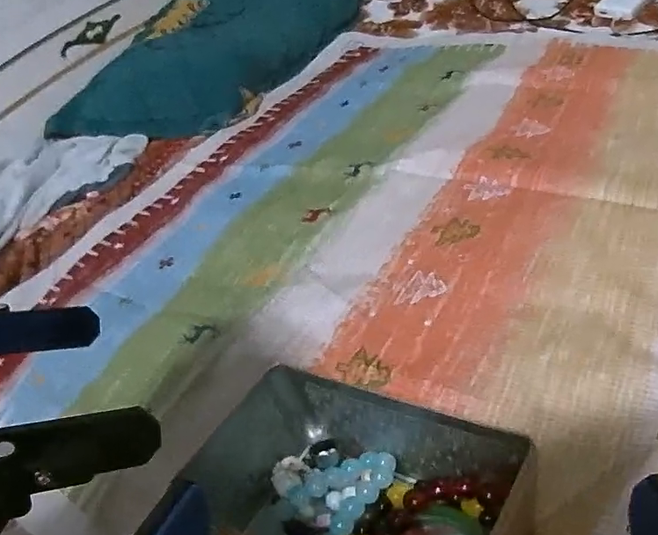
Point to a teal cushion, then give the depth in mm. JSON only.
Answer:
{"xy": [220, 39], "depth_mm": 888}

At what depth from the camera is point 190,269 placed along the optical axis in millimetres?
506

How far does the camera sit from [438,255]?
41.1cm

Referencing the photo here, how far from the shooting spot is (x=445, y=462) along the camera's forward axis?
0.240 metres

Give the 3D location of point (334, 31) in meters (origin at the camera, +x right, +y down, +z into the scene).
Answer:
(-0.005, -0.455, 0.974)

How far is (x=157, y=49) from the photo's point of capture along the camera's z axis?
2.976 feet

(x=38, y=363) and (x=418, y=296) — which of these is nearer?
(x=418, y=296)

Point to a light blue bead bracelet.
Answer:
(347, 483)

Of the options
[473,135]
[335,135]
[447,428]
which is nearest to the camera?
[447,428]

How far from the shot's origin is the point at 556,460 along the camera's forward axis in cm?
24.9

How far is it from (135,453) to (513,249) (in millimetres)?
321

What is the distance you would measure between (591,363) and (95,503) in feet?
1.082

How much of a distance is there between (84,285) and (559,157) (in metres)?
0.496

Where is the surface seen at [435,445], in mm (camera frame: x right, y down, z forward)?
(48, 82, 236)

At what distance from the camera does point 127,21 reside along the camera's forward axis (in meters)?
1.005

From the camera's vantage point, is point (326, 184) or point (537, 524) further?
point (326, 184)

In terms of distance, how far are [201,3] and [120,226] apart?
25.03 inches

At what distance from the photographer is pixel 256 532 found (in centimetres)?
26.3

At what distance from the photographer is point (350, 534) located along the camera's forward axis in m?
0.240
